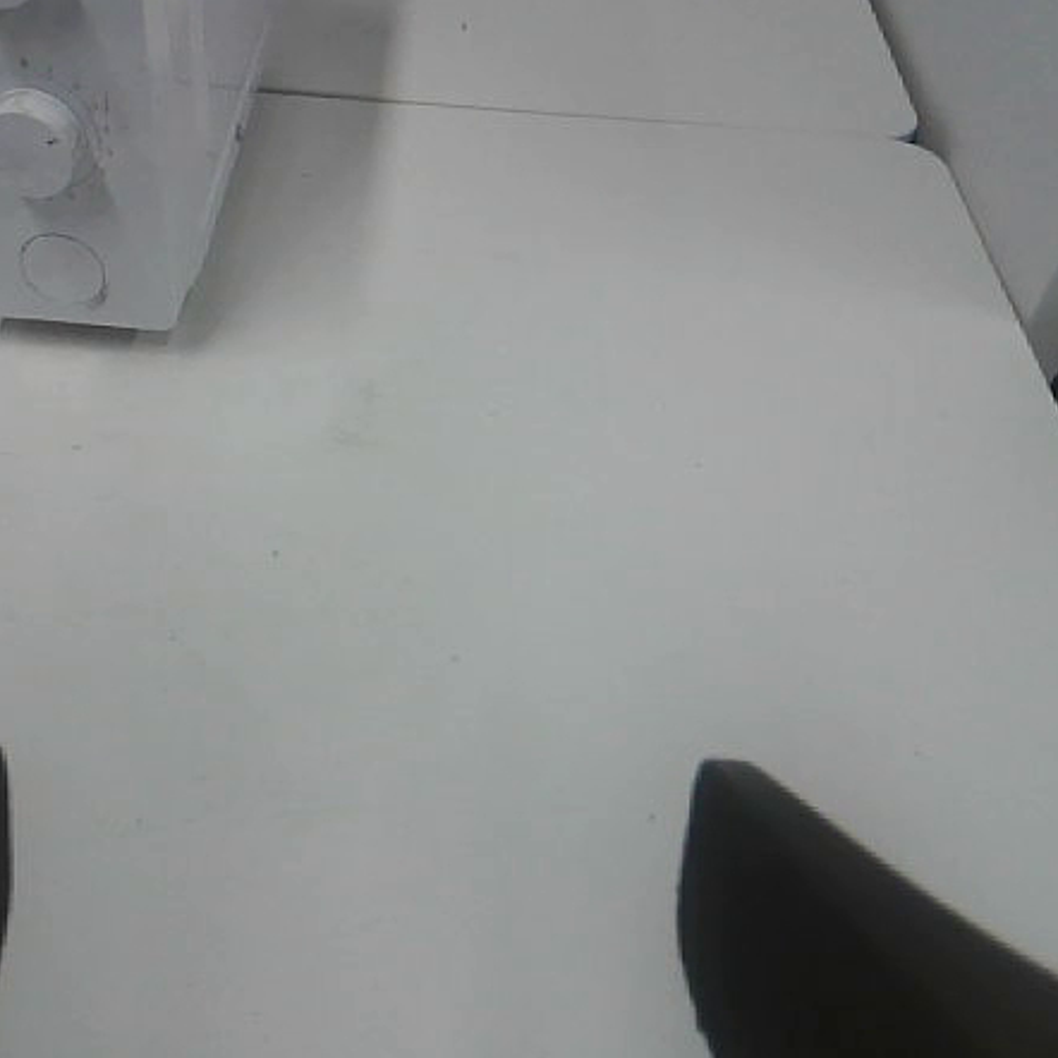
1. If every pixel's y were replaced by height minus y, which side would the round button near (63, 269) land on, right or left?
left
2. Suppose the picture is rotated 270 degrees counterclockwise. Is the round timer knob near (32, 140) then in the bottom or top half?
top
3. Which way should the camera turn, right or left, for the round timer knob to still be visible after whatever is at the centre of the current view has left the frame?
left
